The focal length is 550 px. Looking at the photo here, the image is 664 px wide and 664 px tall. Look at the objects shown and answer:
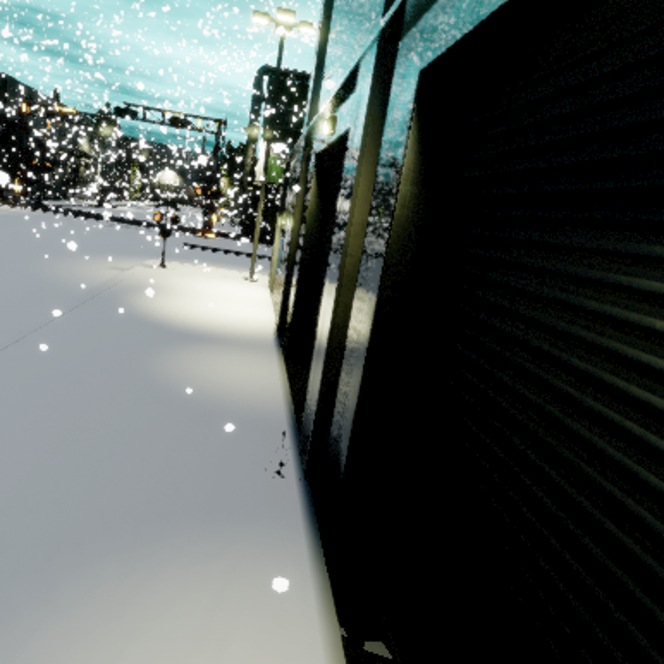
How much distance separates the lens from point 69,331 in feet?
36.6

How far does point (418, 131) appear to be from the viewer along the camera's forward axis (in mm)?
4864

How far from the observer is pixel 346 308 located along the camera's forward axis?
6.19 meters

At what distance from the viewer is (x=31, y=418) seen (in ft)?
22.5

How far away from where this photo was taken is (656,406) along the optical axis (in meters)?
2.10

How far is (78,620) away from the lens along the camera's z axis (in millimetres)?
3803

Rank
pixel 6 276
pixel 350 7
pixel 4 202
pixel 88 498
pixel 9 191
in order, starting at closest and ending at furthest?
pixel 88 498 → pixel 350 7 → pixel 6 276 → pixel 4 202 → pixel 9 191

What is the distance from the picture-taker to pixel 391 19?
5.09 m

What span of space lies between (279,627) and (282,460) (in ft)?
9.68

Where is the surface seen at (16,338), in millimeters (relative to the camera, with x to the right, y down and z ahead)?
(-5888, 138, 10011)

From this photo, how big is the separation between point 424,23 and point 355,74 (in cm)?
242

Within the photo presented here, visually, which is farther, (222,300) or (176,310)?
(222,300)

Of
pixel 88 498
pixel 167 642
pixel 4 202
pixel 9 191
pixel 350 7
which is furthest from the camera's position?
pixel 9 191

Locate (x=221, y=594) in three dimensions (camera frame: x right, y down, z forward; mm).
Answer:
(-915, 2146, 4348)

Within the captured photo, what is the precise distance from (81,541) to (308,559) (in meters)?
2.03

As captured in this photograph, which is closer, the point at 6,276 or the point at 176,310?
the point at 176,310

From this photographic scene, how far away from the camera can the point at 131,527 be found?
16.4ft

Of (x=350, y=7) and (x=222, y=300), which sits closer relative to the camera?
(x=350, y=7)

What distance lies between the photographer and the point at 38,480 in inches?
217

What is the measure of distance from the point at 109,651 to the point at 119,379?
5.80 m

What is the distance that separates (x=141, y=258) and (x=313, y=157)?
1656 cm

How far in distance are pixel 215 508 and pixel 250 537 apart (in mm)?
605

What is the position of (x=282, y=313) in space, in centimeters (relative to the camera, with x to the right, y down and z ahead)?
(-131, -42, 1422)
